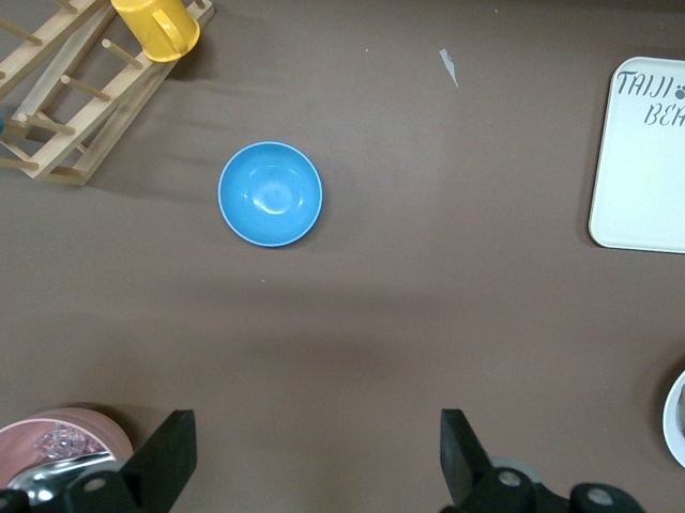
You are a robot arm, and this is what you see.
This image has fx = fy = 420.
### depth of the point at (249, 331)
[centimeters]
61.6 cm from the camera.

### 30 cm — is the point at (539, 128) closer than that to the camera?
no

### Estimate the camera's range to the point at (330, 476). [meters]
I'd estimate 0.649 m.

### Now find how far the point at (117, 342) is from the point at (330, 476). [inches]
My estimate is 15.2 in.

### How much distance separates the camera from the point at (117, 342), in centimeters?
The point at (117, 342) sits about 61.4 cm away.

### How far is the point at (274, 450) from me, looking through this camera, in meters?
Estimated at 0.641 m.

